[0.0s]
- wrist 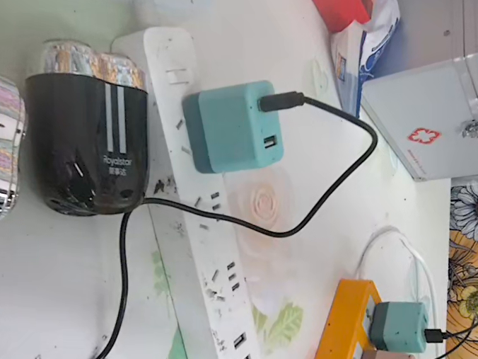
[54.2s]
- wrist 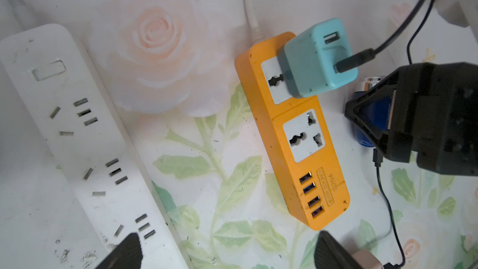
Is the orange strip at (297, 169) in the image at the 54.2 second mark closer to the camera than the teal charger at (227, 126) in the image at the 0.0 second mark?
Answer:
Yes.
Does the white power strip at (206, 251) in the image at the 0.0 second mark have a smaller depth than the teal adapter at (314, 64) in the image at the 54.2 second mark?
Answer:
No.
